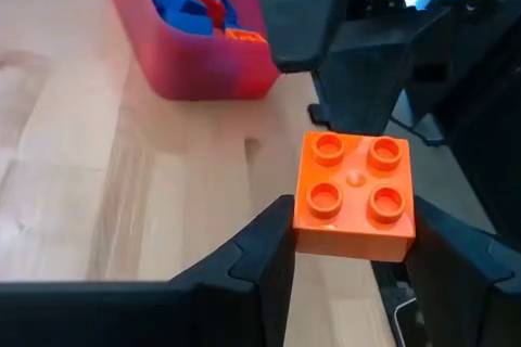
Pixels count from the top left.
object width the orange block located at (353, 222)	1.2 in
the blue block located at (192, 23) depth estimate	10.0 in
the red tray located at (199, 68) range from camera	10.6 in
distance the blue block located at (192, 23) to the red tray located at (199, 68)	1.3 in
